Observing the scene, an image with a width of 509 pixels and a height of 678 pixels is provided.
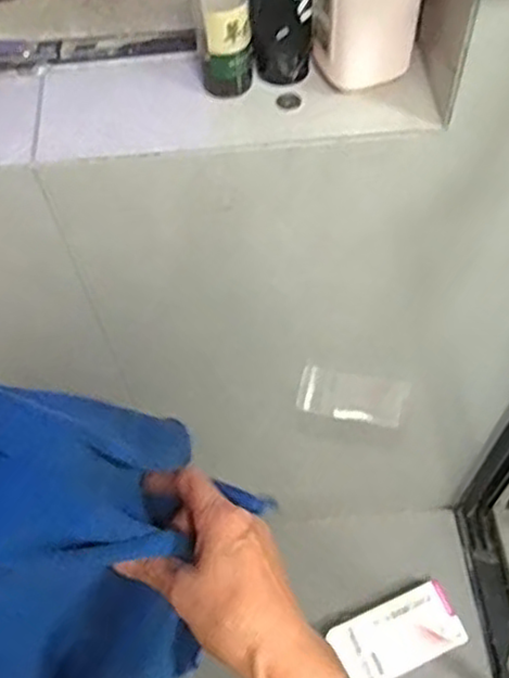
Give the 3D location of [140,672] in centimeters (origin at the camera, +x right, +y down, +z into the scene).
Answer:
(-8.4, 24.7, 55.2)

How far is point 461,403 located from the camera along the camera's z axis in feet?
4.36

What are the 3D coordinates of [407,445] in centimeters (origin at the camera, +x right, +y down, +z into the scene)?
(28.7, 19.8, 134.6)

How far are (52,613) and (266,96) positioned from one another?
0.38m

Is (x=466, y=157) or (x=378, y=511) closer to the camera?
(x=466, y=157)

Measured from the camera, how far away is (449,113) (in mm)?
494

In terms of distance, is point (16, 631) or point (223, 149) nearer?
point (16, 631)

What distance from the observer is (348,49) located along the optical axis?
484 mm

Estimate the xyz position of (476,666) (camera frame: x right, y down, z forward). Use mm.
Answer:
(362, 531, 1187)

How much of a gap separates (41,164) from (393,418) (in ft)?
3.23

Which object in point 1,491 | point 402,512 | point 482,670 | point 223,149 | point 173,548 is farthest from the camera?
point 402,512

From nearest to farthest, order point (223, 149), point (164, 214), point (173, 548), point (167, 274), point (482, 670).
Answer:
point (173, 548), point (223, 149), point (164, 214), point (167, 274), point (482, 670)

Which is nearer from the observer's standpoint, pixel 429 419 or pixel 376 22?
pixel 376 22

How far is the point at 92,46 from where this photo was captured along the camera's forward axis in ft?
1.95

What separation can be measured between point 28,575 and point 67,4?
0.51 metres

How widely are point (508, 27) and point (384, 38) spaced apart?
0.08 m

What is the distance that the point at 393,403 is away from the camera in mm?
1356

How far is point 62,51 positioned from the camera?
23.22 inches

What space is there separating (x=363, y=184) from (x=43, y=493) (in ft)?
1.13

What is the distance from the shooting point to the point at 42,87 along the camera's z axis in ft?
1.78

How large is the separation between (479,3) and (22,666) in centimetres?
51.5

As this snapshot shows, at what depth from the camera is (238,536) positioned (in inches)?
16.17

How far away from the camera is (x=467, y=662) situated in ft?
3.90
